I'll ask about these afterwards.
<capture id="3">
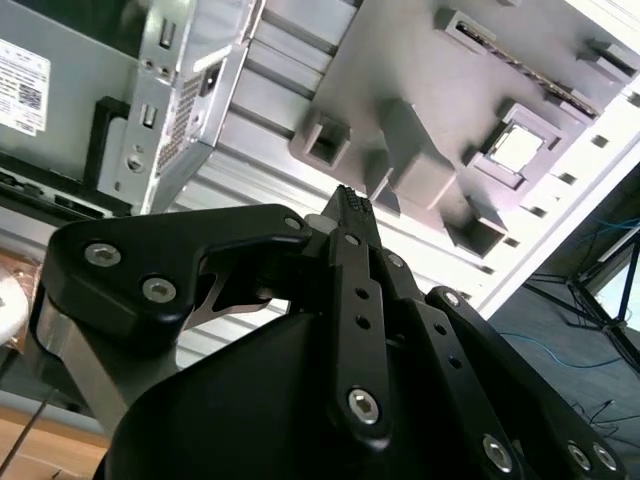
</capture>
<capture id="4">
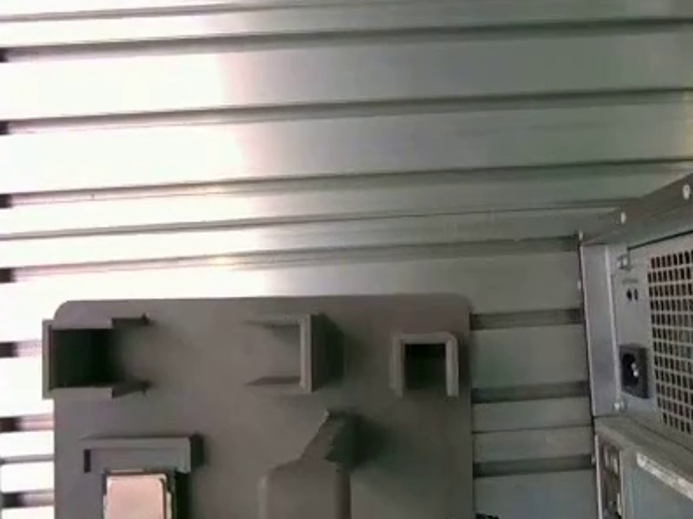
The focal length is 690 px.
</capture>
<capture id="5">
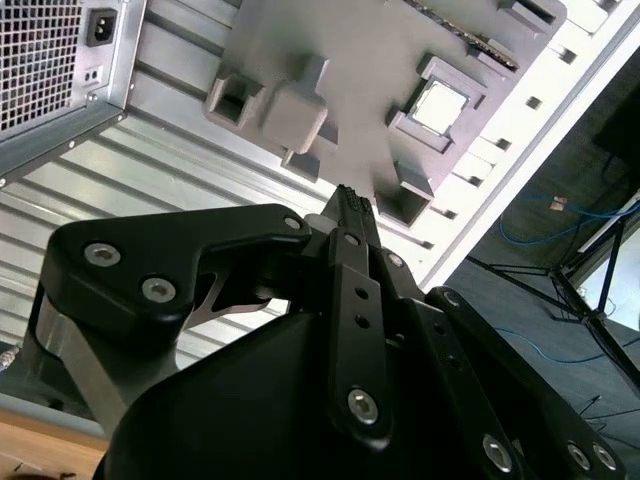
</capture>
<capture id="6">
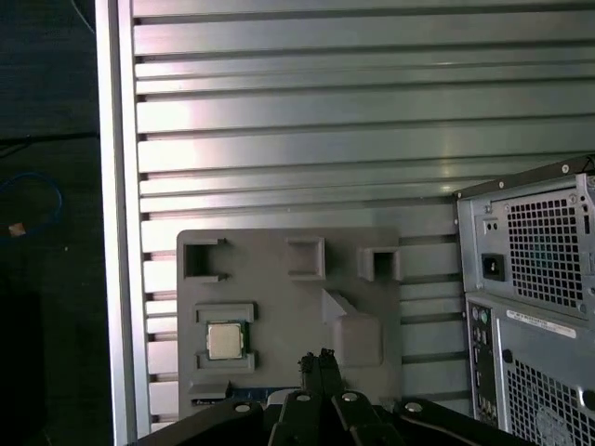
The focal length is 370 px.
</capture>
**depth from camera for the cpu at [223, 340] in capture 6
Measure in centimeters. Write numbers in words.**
Thirty-four centimetres

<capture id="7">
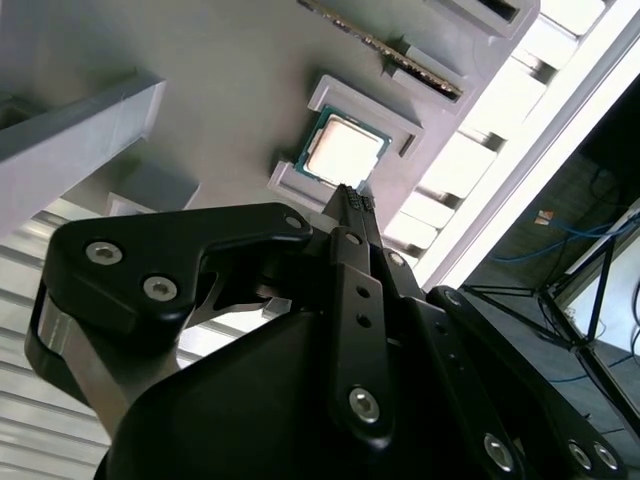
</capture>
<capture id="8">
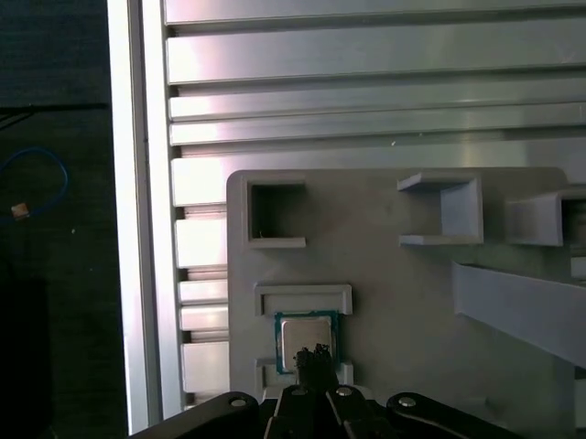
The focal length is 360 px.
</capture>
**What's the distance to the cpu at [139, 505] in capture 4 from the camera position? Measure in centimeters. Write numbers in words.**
Thirty-six centimetres

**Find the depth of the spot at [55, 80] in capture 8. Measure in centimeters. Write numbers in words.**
One hundred nine centimetres

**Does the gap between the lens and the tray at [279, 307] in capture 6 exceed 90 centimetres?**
Nope

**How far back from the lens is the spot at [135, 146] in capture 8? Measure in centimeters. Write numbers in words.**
Twenty-three centimetres

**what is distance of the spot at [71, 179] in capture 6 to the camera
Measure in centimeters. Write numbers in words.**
One hundred twenty-one centimetres

